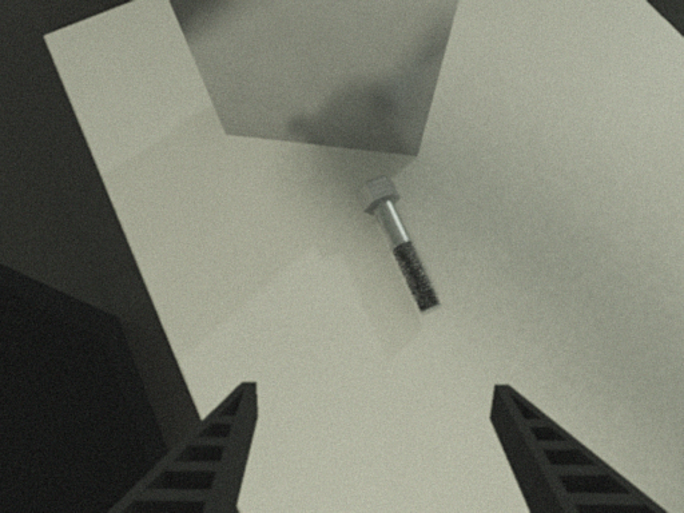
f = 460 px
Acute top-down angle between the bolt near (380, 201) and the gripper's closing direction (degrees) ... 68 degrees
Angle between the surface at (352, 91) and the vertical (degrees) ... 0 degrees
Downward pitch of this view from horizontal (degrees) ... 70 degrees
